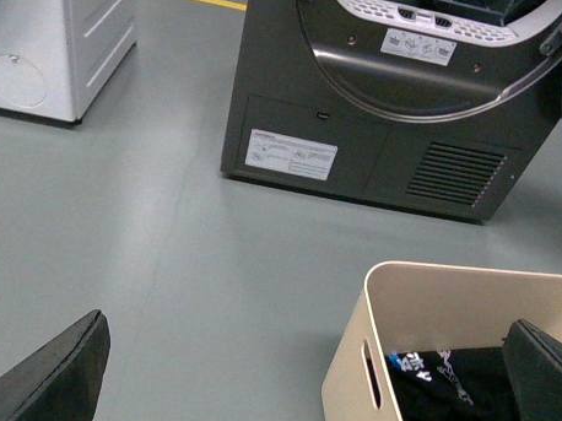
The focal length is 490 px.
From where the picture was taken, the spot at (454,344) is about 72.6 cm away.
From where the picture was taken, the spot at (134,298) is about 74.3 cm away.
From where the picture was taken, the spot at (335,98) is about 93.1 cm away.
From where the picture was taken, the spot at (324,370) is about 71.6 cm away.
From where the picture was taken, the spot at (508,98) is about 92.5 cm away.
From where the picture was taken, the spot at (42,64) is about 97.0 cm away.
